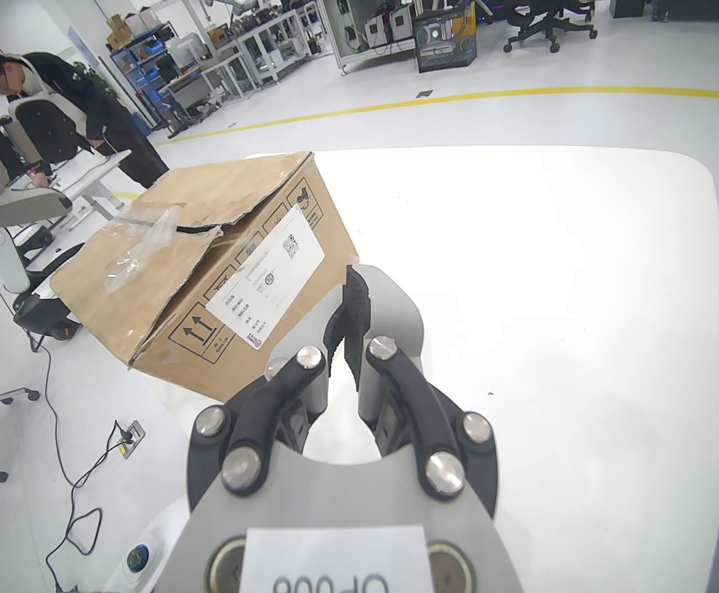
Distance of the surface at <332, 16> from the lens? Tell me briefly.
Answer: Estimated at 107.4 in.
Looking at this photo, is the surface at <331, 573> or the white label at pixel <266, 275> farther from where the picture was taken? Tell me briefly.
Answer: The white label at pixel <266, 275> is more distant.
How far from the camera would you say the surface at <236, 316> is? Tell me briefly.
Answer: Approximately 8.8 in.
